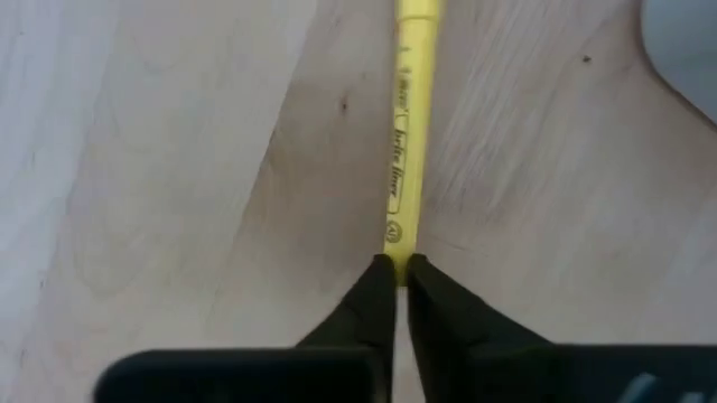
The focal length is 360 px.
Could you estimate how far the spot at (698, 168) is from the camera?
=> That's 10.6 centimetres.
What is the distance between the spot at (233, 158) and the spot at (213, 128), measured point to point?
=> Roughly 0.8 centimetres in a straight line.
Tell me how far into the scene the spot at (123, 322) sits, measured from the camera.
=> About 9.6 centimetres from the camera.
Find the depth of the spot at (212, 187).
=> I'd say 8.9 centimetres.
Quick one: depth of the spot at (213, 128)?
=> 8.5 centimetres, roughly.
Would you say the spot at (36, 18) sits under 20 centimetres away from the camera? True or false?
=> true
